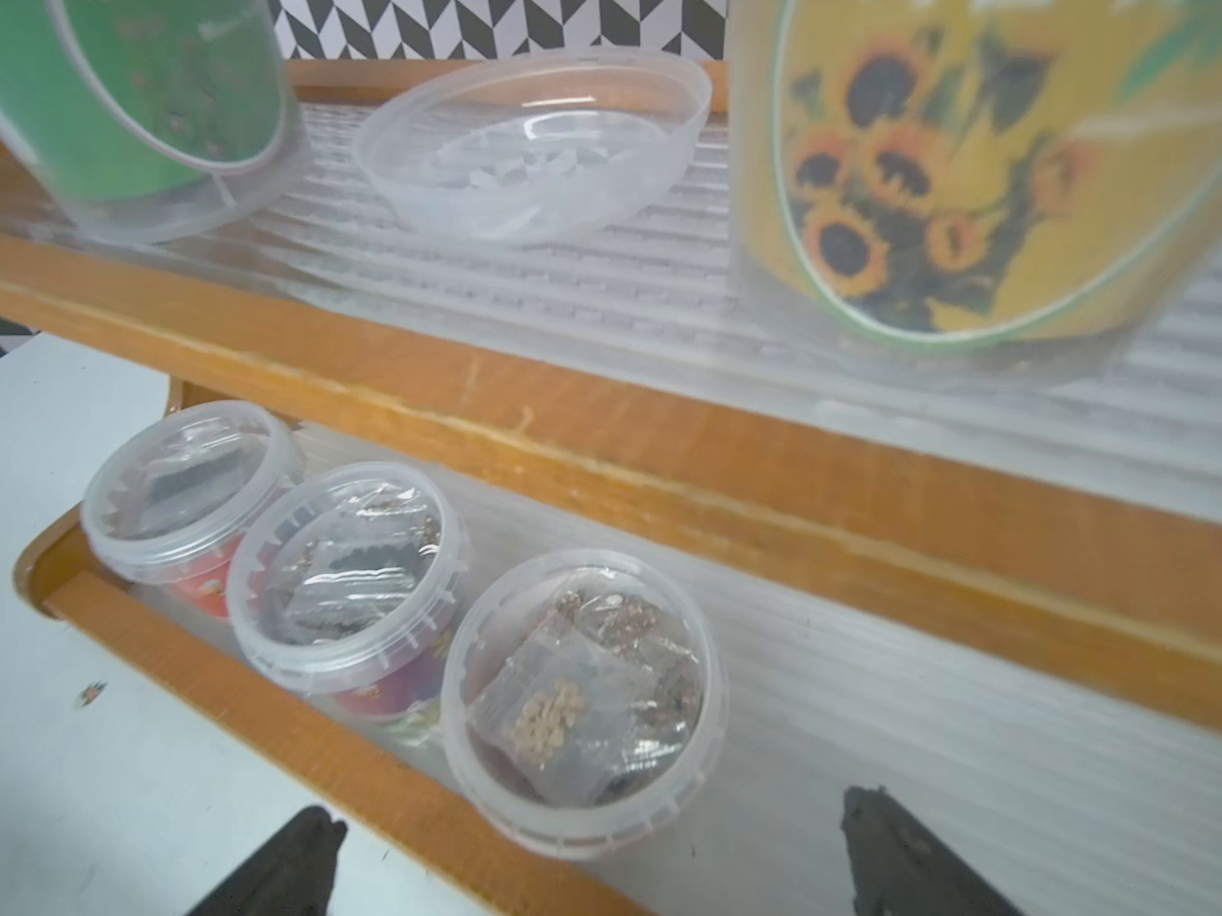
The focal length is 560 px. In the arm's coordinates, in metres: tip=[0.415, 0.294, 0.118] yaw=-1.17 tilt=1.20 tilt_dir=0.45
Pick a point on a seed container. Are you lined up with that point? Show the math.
Seed container: at (582, 703)
Spot straight below the gripper: (564, 848)
Offset right in the image: about 0.004 m
Offset up in the image: about 0.028 m
Image right, in the arm's axes = (cos(yaw), sin(yaw)) = (cos(-1.17), sin(-1.17)) = (0.390, -0.921)
Image up, in the arm's axes = (-sin(yaw), cos(yaw)) = (0.921, 0.390)
Move = offset right * image right + offset up * image up = 0.004 * (0.390, -0.921) + 0.028 * (0.921, 0.390) = (0.027, 0.007) m
Goal = tip + move = (0.415, 0.294) + (0.027, 0.007) = (0.442, 0.301) m
Distance to move = sqrt(0.027^2 + 0.007^2) = 0.028 m
Lined up (within 0.02 m)? 0.028 >= 0.02, so no
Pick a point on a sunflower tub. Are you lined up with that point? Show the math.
Sunflower tub: at (999, 150)
Spot straight below the gripper: (564, 848)
Offset right in the image: about 0.053 m
Offset up in the image: about 0.034 m
Image right, in the arm's axes = (cos(yaw), sin(yaw)) = (cos(-1.17), sin(-1.17)) = (0.390, -0.921)
Image up, in the arm's axes = (-sin(yaw), cos(yaw)) = (0.921, 0.390)
Move = offset right * image right + offset up * image up = 0.053 * (0.390, -0.921) + 0.034 * (0.921, 0.390) = (0.052, -0.036) m
Goal = tip + move = (0.415, 0.294) + (0.052, -0.036) = (0.467, 0.258) m
Distance to move = sqrt(0.052^2 + (-0.036)^2) = 0.063 m
Lined up (within 0.02 m)? 0.063 >= 0.02, so no
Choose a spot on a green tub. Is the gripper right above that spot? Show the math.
Green tub: at (149, 91)
Spot straight below the gripper: (564, 848)
Offset right in the image: about -0.078 m
Offset up in the image: about 0.110 m
Image right, in the arm's axes = (cos(yaw), sin(yaw)) = (cos(-1.17), sin(-1.17)) = (0.390, -0.921)
Image up, in the arm's axes = (-sin(yaw), cos(yaw)) = (0.921, 0.390)
Move = offset right * image right + offset up * image up = -0.078 * (0.390, -0.921) + 0.110 * (0.921, 0.390) = (0.071, 0.115) m
Goal = tip + move = (0.415, 0.294) + (0.071, 0.115) = (0.486, 0.409) m
Distance to move = sqrt(0.071^2 + 0.115^2) = 0.135 m
Lined up (within 0.02 m)? 0.135 >= 0.02, so no
